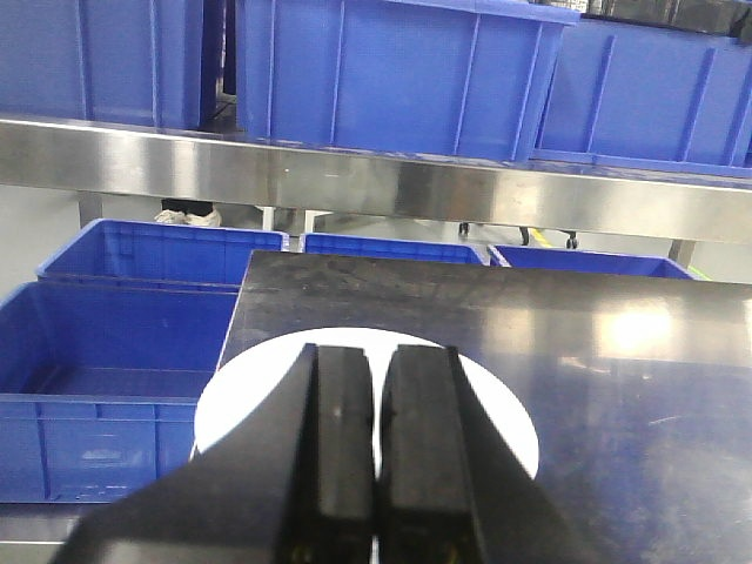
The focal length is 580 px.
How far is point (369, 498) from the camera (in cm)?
8.3
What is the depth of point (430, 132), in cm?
60.5
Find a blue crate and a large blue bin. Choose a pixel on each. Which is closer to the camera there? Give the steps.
Blue crate: at (440, 76), depth ≈ 59.3 cm
Large blue bin: at (653, 99), depth ≈ 70.7 cm
Compare the depths: 59.3 < 70.7
Closer to the camera: blue crate
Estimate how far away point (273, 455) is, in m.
0.08
